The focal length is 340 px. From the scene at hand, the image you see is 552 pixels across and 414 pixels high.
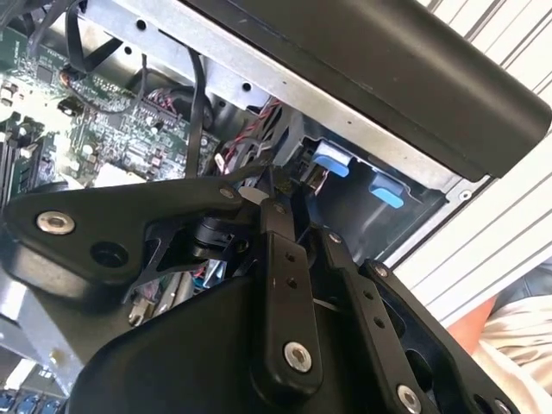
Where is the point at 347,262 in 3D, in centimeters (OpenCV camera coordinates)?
(2.4, 1.9, 11.3)

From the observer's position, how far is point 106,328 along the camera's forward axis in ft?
0.213

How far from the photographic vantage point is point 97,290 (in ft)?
0.207

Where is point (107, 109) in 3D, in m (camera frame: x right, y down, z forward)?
(-0.138, -0.079, 0.278)

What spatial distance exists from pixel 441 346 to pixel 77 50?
219 mm

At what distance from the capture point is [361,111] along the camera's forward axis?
4.88 inches

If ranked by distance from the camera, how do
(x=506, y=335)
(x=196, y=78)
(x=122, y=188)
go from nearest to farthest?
(x=122, y=188) → (x=196, y=78) → (x=506, y=335)

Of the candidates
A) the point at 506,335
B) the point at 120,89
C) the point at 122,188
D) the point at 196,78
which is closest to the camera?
the point at 122,188

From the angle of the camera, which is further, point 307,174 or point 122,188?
point 307,174

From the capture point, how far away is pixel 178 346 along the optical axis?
0.063m

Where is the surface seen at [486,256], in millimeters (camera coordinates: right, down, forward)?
(243, 58, 391)

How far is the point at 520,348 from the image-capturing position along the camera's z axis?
0.602m

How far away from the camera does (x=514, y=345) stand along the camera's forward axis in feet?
1.996

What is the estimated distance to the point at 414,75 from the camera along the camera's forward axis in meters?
0.116

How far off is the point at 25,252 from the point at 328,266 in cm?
7.9

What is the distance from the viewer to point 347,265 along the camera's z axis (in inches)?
4.39

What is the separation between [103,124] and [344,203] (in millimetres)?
210

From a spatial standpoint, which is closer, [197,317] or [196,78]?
[197,317]

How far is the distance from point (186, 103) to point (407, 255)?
0.203 m

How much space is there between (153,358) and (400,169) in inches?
4.44

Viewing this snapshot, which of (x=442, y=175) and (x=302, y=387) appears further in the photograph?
(x=442, y=175)

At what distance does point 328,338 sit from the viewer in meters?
0.082
